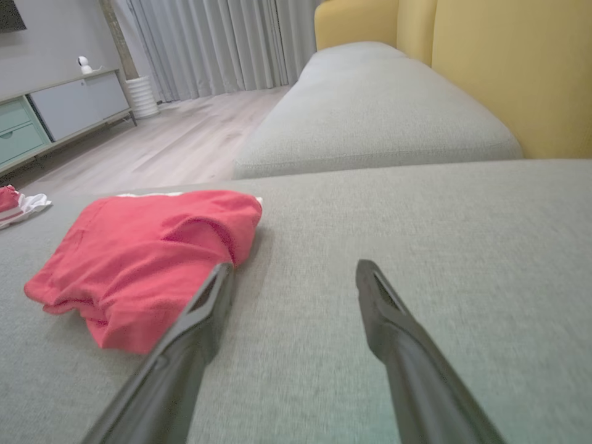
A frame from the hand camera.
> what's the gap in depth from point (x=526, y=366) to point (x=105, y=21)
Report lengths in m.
about 2.86 m
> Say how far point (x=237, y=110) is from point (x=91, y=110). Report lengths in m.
about 1.15 m
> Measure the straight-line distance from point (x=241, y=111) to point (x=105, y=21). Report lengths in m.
about 1.73 m
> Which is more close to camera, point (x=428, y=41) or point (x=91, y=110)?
point (x=428, y=41)
